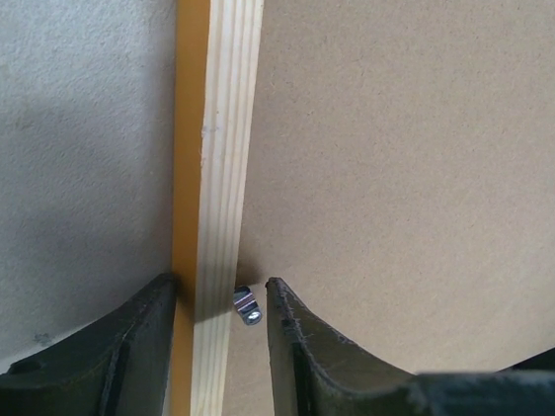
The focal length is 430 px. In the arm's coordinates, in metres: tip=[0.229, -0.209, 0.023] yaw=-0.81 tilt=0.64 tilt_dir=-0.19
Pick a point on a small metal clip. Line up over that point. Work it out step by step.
Small metal clip: at (247, 306)
Spot straight below the gripper: (220, 283)
Gap right in the picture ~ 0.009 m
Gap up in the picture ~ -0.011 m
Picture right, in the arm's axes = (cos(yaw), sin(yaw)) = (cos(-0.81), sin(-0.81)) = (0.689, -0.724)
Picture up, in the arm's axes = (-sin(yaw), cos(yaw)) = (0.724, 0.689)
Move = gap right * picture right + gap up * picture up = 0.009 * (0.689, -0.724) + (-0.011) * (0.724, 0.689) = (-0.002, -0.014) m
Target = tip + move = (0.229, -0.209) + (-0.002, -0.014) = (0.227, -0.223) m
Distance to move = sqrt((-0.002)**2 + (-0.014)**2) = 0.014 m
Lined up before moving (within 0.02 m)? 0.014 < 0.02, so yes
